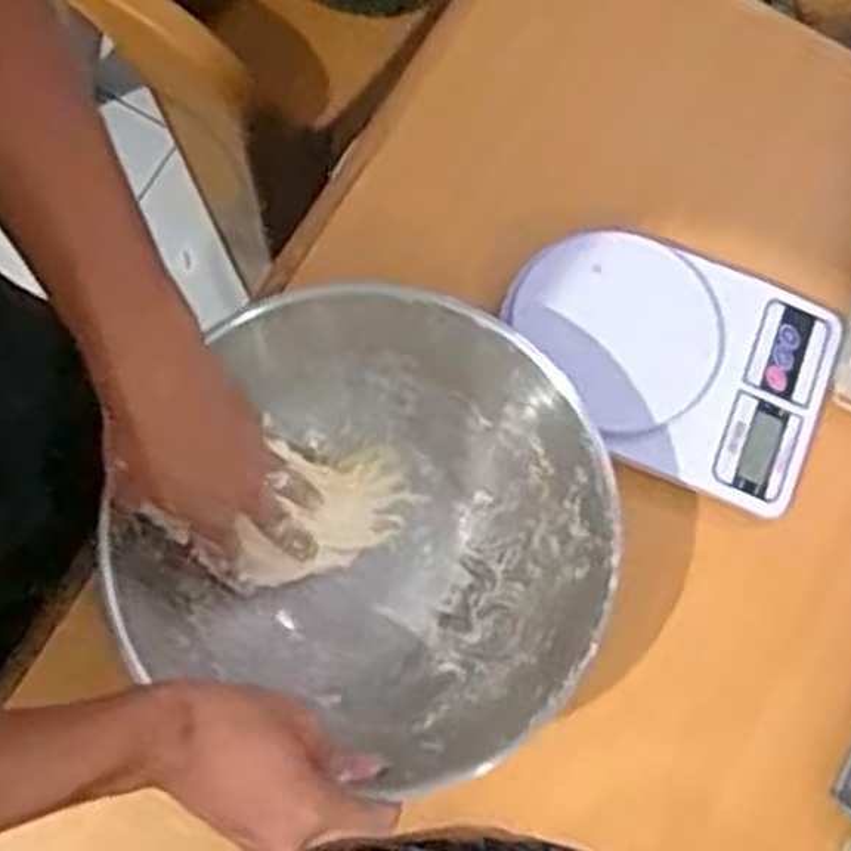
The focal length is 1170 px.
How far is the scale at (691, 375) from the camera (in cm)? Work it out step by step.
Endpoints: (506, 294), (818, 423)
True span ≈ 20.6 cm
Span in the image = √((818 − 506)² + (423 − 294)²) = 338 px
Distance from the camera = focal length × true span / span in the image = 1170 × 20.6 / 338 = 71.3 cm
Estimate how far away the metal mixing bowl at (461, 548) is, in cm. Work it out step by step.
Endpoints: (96, 538), (621, 538)
True span ≈ 28.7 cm
Span in the image = 621 − 96 = 525 px
Distance from the camera = focal length × true span / span in the image = 1170 × 28.7 / 525 = 64.0 cm
